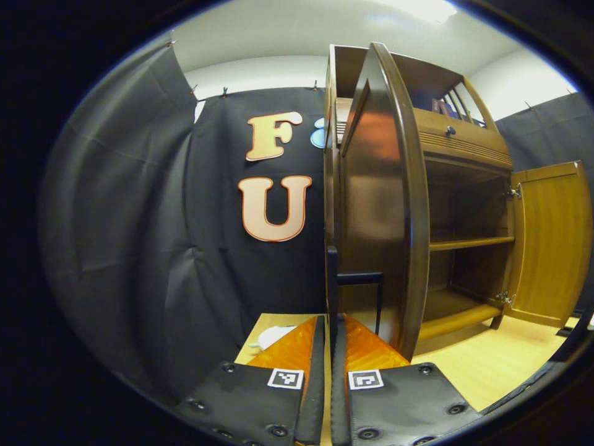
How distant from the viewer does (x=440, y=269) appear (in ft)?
2.214

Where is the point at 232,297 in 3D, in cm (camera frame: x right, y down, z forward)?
(-34.5, 42.4, 92.4)

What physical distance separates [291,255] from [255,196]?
34.0 cm

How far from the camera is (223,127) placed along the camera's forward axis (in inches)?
36.92

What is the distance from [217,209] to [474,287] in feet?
4.026

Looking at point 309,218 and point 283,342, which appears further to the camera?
point 309,218

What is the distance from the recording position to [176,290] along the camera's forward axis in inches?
27.79

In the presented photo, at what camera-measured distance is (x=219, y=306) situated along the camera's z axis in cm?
86.7

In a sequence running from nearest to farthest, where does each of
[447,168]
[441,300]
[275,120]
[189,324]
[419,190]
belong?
1. [419,190]
2. [447,168]
3. [441,300]
4. [189,324]
5. [275,120]

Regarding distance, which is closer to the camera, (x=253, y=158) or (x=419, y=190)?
(x=419, y=190)

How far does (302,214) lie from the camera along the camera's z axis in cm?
85.0

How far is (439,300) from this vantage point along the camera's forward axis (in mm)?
566

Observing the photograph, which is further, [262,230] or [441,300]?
[262,230]

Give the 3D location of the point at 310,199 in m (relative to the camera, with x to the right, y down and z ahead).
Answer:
(0.059, -0.117, 0.851)

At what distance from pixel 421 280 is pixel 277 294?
2.963 ft

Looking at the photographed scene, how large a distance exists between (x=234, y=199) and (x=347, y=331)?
90.5cm

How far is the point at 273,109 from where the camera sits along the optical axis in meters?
0.922

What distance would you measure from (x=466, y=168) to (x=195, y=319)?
1.212m

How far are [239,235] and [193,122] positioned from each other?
0.818 metres

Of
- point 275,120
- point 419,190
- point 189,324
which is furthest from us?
point 275,120

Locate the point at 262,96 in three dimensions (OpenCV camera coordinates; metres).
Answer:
(-0.252, -0.854, 0.952)

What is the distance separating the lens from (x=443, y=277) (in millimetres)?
672

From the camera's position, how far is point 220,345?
784mm
